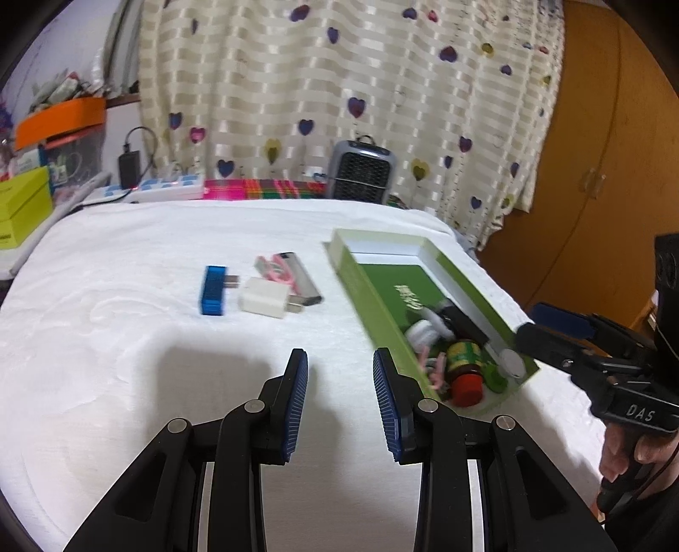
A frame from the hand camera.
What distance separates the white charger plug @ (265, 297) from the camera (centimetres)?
roughly 21.8 centimetres

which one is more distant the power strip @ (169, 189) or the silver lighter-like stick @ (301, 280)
the power strip

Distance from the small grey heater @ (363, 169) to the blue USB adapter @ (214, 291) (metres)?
roughly 0.331 metres

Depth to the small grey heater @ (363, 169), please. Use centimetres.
roughly 41.9 centimetres

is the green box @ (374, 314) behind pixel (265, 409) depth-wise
yep

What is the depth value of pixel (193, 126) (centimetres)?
roughly 51.4 centimetres

